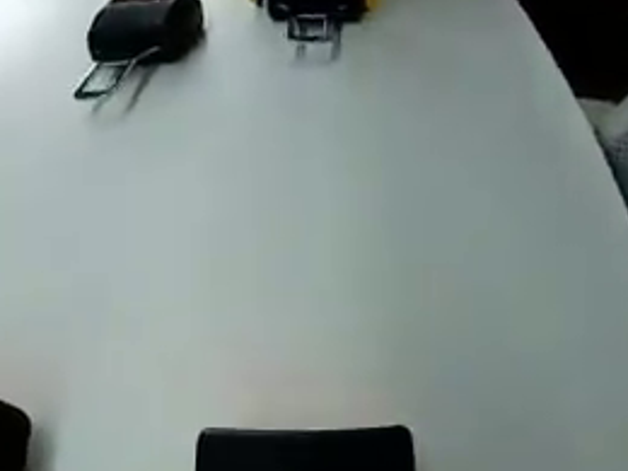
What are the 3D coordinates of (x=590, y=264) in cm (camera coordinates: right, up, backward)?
(10.2, -0.6, -16.9)

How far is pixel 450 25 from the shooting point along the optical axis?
0.876 ft

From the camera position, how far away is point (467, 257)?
16.9 centimetres

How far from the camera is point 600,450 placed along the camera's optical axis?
128 millimetres

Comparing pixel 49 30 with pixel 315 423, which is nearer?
pixel 315 423

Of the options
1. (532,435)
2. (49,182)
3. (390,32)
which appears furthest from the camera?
(390,32)

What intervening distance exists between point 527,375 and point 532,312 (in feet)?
0.075

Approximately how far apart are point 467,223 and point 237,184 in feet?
0.275

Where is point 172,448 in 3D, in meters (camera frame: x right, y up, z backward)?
(-0.039, -0.057, -0.128)

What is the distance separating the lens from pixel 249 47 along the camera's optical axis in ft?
0.808

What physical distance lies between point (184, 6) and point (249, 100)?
0.072 metres

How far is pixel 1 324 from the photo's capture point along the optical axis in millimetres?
151

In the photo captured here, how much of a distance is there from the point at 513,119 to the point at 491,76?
34 mm

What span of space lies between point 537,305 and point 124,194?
6.02 inches

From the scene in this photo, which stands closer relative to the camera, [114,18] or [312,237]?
[312,237]

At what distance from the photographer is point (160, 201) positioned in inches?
7.17

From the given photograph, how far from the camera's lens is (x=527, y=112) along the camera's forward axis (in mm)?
221

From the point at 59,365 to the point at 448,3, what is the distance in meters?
0.284

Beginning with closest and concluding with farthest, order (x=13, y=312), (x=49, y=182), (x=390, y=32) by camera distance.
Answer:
(x=13, y=312), (x=49, y=182), (x=390, y=32)

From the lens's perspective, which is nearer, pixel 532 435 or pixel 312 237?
pixel 532 435

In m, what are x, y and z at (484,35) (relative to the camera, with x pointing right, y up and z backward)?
(0.095, 0.117, -0.264)

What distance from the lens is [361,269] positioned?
164 mm

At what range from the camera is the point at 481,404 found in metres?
0.137
